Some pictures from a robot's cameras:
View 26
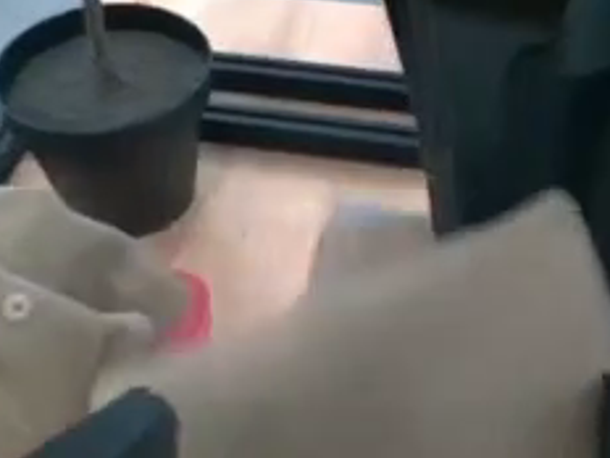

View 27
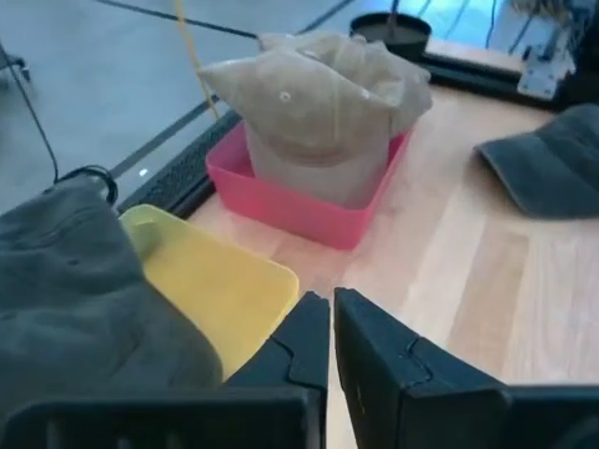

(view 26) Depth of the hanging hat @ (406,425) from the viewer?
approximately 10.6 cm
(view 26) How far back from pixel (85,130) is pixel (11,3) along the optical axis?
approximately 177.2 cm
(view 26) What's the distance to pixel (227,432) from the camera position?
approximately 10.6 cm
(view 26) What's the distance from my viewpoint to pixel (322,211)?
approximately 51.9 cm
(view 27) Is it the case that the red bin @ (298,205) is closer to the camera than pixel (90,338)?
no
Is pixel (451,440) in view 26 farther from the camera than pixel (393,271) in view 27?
no
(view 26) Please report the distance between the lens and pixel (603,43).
approximately 10.6 cm
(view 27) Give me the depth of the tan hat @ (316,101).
approximately 35.0 cm
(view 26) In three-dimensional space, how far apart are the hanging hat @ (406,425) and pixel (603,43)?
approximately 5.3 cm
